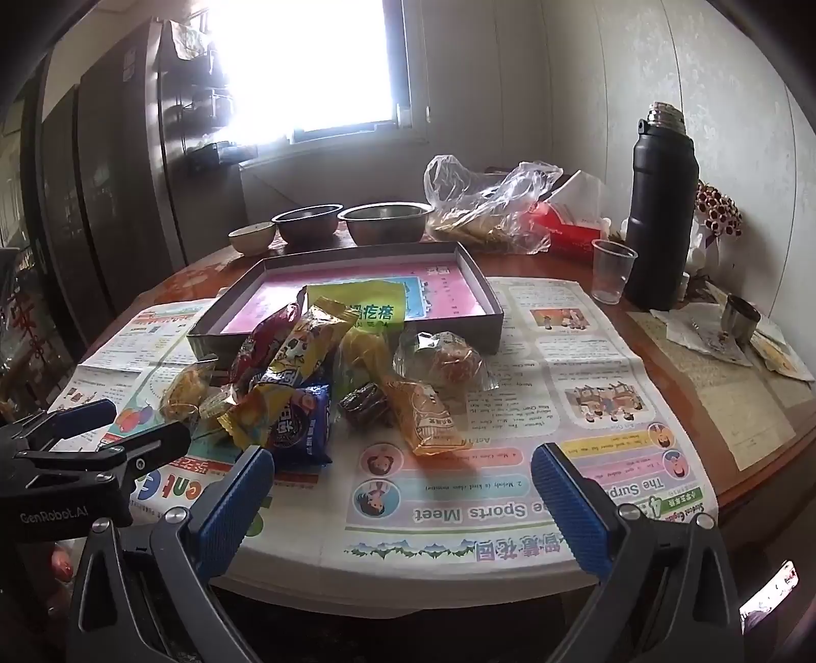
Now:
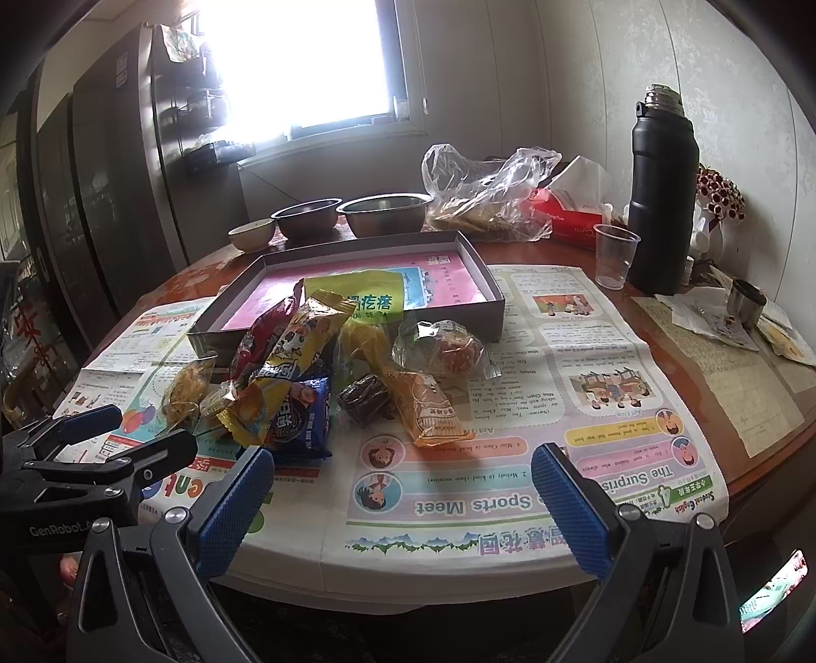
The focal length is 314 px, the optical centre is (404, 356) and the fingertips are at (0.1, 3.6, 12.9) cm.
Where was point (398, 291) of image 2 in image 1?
[399, 302]
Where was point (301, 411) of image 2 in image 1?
[302, 417]
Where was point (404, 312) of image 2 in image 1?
[405, 323]
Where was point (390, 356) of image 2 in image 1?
[390, 365]
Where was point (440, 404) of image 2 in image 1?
[439, 414]
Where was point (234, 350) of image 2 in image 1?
[234, 354]
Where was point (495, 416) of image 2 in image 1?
[492, 427]
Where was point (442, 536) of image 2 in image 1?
[439, 543]
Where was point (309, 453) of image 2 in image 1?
[309, 459]
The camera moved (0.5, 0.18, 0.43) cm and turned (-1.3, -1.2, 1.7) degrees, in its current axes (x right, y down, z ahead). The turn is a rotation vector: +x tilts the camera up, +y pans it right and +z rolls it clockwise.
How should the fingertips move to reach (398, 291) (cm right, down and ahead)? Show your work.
Same point in image 1: (399, 302)
Lens distortion: small
With the camera's turn undone = (399, 302) rotated by (1.3, 1.2, -1.7) degrees = (404, 295)
Shift in x = 404 - 398 = 6 px, too small to triangulate
Estimated depth ≈ 24.1 cm
Right of the camera = (x - centre x) × depth / focal length = (398 - 404) × 24.1 / 314 = -0.5 cm
Down from the camera = (y - centre y) × depth / focal length = (291 - 356) × 24.1 / 314 = -5.0 cm
Offset = (right, down, depth) - fingertips = (-0.5, -5.0, 24.1) - (0.1, 3.6, 12.9) = (-0.6, -8.6, 11.2) cm
Is that point where the fingertips would close? no
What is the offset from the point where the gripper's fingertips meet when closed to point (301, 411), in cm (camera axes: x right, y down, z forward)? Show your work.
Same point in image 1: (302, 417)
Lens distortion: small
With the camera's turn undone = (302, 417) rotated by (1.3, 1.2, -1.7) degrees = (311, 412)
Shift in x = 311 - 301 = 10 px
Pixels from centre = 311 - 404 = -93 px
Depth = (focal length × move right - pixels from centre × move ahead) / shift = (314 × 0.5 - (-93) × 0.43) / 10 = (157 - (-39.99)) / 10 = 196.99 / 10 = 19.7 cm
Right of the camera ≈ -6.8 cm
Down from the camera ≈ 3.6 cm
Offset = (right, down, depth) - fingertips = (-6.8, 3.6, 19.7) - (0.1, 3.6, 12.9) = (-6.9, 0.0, 6.8) cm
Is that point where the fingertips would close? no
